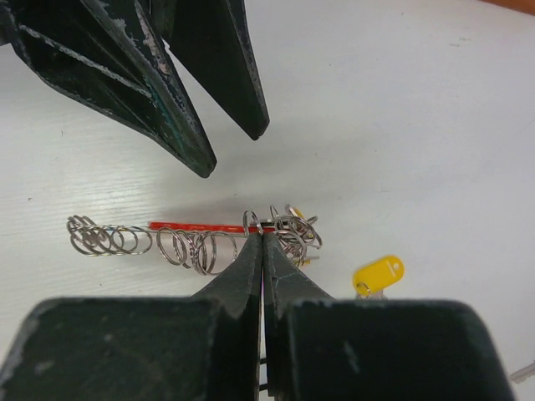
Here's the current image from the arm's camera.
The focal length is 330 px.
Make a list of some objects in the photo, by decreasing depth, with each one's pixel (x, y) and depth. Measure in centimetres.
yellow plastic object: [380, 274], 27.3 cm
orange object: [155, 225], 25.7 cm

